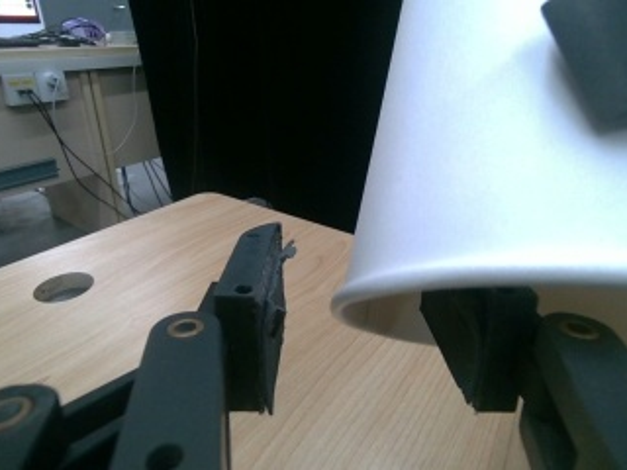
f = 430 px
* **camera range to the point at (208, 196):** 57.3 centimetres
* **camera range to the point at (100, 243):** 45.3 centimetres
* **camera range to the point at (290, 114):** 120.8 centimetres
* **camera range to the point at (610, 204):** 6.2 centimetres
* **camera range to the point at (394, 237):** 8.5 centimetres
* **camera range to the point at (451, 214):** 7.7 centimetres
